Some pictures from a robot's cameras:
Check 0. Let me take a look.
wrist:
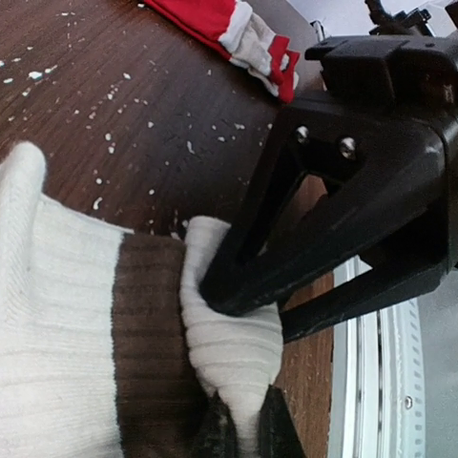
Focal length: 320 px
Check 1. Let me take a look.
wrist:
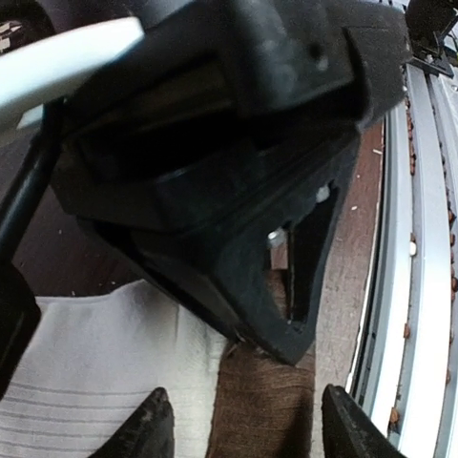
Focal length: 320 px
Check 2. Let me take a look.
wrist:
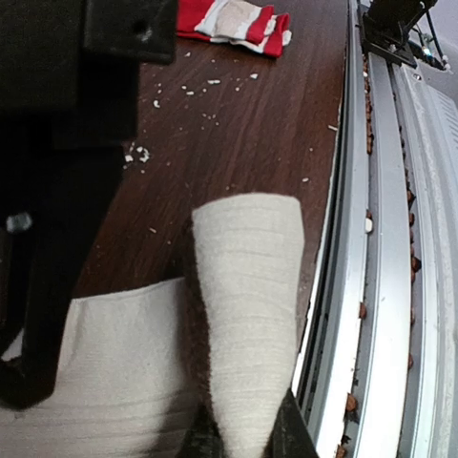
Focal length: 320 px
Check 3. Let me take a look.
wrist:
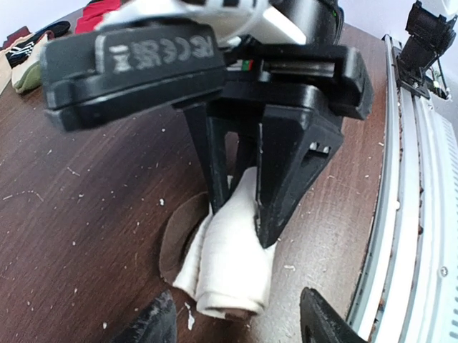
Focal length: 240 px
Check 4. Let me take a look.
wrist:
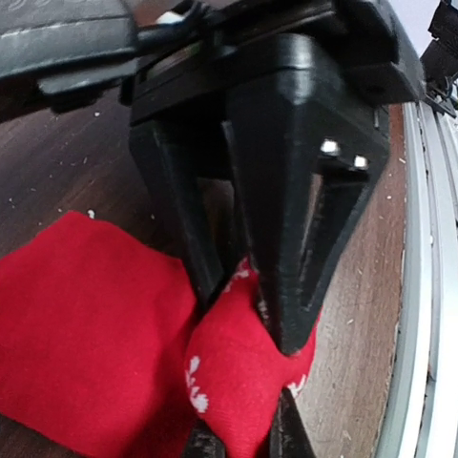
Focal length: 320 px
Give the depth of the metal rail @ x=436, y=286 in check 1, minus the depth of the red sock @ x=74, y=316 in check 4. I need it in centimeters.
6 cm.

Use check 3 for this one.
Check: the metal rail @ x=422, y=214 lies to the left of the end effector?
No.

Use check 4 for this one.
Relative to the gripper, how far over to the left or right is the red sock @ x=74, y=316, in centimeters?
6 cm left.

